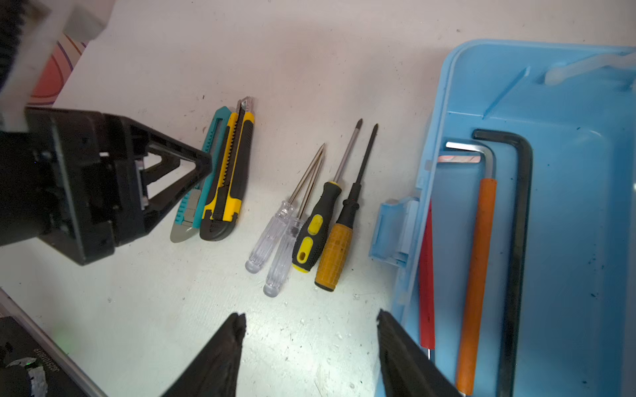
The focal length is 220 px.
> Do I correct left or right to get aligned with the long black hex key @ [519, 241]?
Right
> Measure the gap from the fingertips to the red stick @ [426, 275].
13.9 cm
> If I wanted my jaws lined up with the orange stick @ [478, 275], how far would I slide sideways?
Right by 14.1 cm
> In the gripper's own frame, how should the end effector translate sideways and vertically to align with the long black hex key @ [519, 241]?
Right by 17.6 cm, down by 2.3 cm
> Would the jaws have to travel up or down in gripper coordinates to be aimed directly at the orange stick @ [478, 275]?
Down
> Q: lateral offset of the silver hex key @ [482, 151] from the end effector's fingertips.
Right by 16.2 cm
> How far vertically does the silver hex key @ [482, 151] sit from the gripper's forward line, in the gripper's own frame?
Up by 3.2 cm
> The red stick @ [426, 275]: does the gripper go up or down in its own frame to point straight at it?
Down
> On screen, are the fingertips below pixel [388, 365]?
No
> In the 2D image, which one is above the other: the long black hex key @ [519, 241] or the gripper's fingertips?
The long black hex key @ [519, 241]
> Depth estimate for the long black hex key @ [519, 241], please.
17.9 cm
